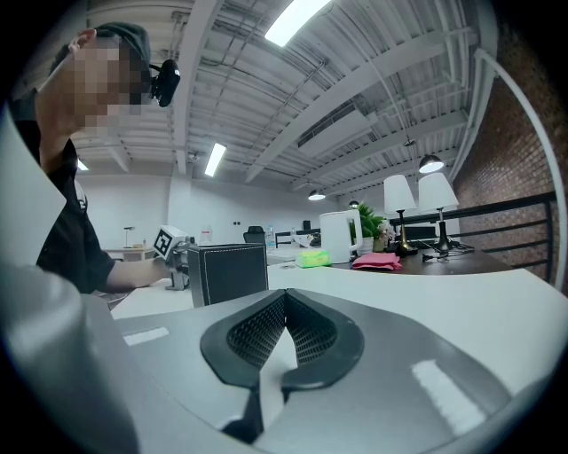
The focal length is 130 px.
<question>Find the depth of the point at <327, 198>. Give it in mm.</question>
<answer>5785</answer>
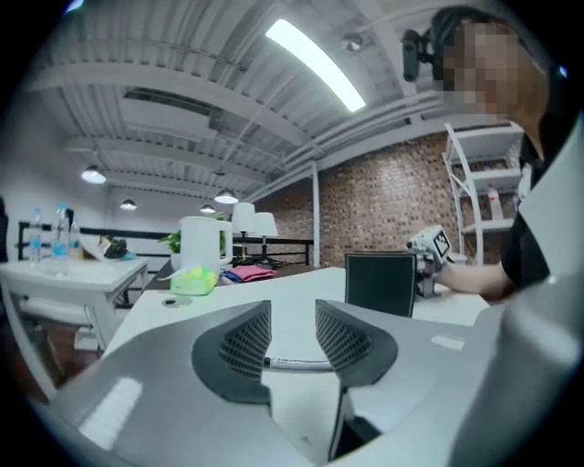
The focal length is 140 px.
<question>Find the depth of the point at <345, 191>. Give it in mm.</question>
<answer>2335</answer>
